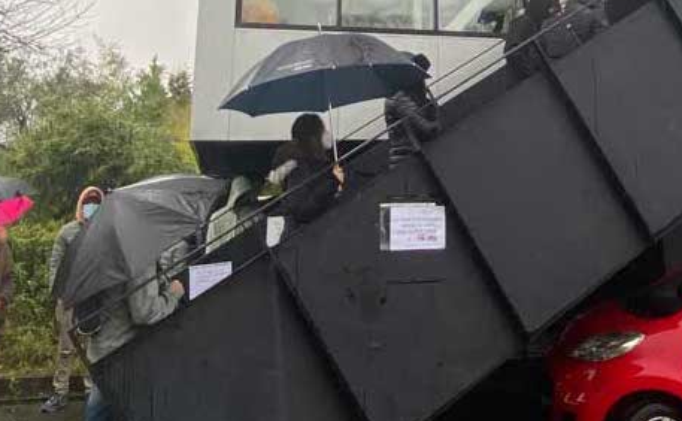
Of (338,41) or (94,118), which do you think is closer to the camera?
(338,41)

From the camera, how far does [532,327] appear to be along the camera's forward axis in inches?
172

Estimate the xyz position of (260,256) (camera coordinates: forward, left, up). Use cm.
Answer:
(424, 44, -25)

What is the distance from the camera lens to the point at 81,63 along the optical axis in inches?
1268

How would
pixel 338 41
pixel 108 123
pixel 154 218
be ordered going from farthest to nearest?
pixel 108 123 > pixel 338 41 > pixel 154 218

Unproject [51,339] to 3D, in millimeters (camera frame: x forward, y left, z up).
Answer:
(8448, 3096, -1368)

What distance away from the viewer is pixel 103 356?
172 inches

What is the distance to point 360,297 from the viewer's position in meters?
4.34

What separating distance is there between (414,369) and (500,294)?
2.28ft

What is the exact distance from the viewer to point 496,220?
4.44 metres

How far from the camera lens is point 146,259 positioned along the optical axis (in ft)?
13.6

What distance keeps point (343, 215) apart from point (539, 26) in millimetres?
2172

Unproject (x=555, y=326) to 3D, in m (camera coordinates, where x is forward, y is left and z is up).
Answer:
(7.57, -2.33, -1.24)

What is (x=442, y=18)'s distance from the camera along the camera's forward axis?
7894 mm

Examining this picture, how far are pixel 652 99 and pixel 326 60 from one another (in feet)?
7.45

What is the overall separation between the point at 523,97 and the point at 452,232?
1.00m

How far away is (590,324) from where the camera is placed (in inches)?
202

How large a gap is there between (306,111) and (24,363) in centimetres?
434

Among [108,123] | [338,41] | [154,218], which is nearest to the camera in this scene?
[154,218]

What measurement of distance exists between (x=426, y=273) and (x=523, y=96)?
1.32m

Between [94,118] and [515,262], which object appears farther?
[94,118]

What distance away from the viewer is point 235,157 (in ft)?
29.0

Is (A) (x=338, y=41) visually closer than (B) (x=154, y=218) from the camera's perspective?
No
